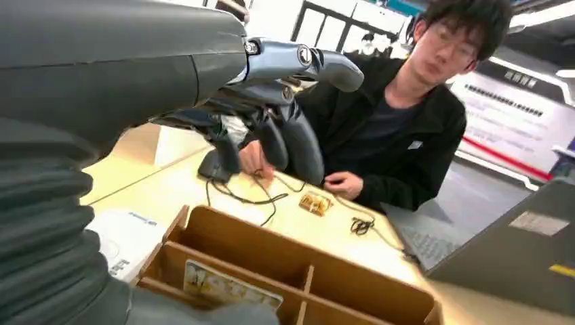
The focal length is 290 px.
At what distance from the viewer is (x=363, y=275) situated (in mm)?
209

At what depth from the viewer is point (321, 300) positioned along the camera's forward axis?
0.610ft

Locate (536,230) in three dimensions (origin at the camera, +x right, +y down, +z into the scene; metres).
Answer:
(0.312, 0.086, 0.367)

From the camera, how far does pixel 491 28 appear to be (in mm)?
618

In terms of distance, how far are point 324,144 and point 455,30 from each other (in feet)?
1.42

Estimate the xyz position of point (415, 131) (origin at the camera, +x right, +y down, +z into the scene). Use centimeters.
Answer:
(34.4, -9.0, 81.0)

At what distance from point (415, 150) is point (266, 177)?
0.49m

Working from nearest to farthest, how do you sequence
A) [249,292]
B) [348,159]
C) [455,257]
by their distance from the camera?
[249,292], [455,257], [348,159]

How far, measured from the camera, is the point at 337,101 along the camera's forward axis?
2.775 ft

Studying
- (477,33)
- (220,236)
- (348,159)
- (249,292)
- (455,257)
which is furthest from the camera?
(348,159)

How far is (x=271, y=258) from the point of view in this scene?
21.4cm

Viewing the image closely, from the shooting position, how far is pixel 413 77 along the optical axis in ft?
2.45

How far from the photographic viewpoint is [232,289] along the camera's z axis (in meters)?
0.16

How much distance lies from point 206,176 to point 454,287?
45.3 cm

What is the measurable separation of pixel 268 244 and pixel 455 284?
412 millimetres

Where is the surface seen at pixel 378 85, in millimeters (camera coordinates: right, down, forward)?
(240, -219, 812)

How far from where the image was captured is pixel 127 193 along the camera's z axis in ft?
1.31

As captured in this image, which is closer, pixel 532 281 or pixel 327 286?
pixel 327 286

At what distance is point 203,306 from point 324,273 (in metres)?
0.09

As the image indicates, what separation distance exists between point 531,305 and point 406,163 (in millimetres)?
454

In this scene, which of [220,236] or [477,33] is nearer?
[220,236]

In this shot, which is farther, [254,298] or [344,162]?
[344,162]

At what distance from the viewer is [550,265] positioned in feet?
1.34
